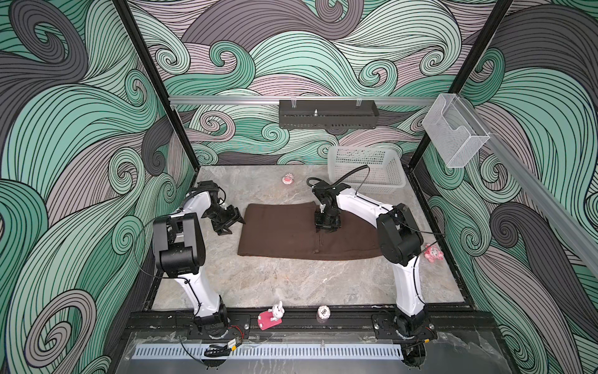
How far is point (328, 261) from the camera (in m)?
0.90
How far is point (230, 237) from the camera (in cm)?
97.2
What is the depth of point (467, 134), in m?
0.76
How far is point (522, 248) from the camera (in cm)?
68.1
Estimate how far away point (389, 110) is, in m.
1.05
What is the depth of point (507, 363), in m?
0.69
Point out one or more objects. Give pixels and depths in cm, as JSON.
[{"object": "white slotted cable duct", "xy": [336, 351], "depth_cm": 70.9}, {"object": "pink card with bunny figure", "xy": [272, 317], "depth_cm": 72.0}, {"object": "black front mounting rail", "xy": [454, 322], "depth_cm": 76.7}, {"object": "small pink white cupcake toy", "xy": [288, 179], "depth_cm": 114.8}]
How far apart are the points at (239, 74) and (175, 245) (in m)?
0.71
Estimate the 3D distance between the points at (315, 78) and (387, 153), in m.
0.55
